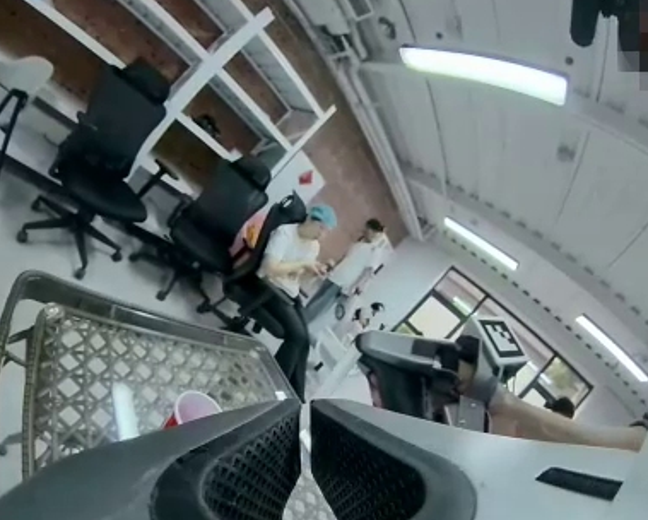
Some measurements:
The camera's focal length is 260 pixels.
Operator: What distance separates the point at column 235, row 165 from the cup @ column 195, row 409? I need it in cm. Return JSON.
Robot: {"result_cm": 196.1}
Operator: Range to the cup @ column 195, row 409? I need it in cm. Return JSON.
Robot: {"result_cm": 29.1}
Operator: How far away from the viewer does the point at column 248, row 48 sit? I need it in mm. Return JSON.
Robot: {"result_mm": 1875}
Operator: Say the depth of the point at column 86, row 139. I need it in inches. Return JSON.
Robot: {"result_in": 41.5}
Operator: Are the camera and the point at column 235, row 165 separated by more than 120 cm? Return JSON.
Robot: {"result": true}
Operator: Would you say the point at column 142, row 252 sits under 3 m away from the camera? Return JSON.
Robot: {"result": true}
